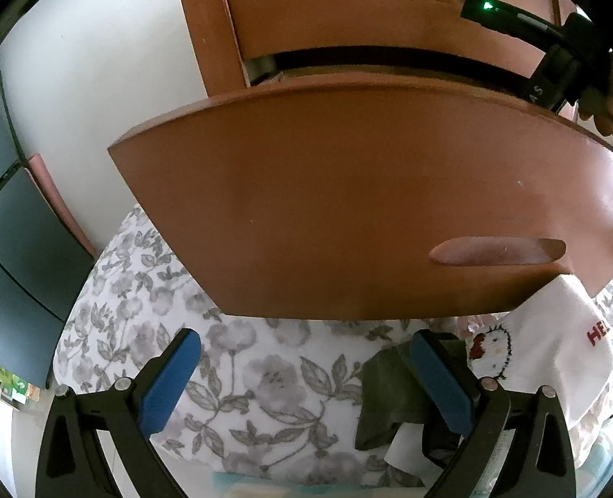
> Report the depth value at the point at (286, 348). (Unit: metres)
0.28 metres
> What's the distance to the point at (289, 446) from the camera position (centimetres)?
20 centimetres
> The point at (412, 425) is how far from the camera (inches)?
7 inches
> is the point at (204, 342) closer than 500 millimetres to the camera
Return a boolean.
true
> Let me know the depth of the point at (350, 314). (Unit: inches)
6 inches
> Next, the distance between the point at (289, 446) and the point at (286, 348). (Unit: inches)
5 inches
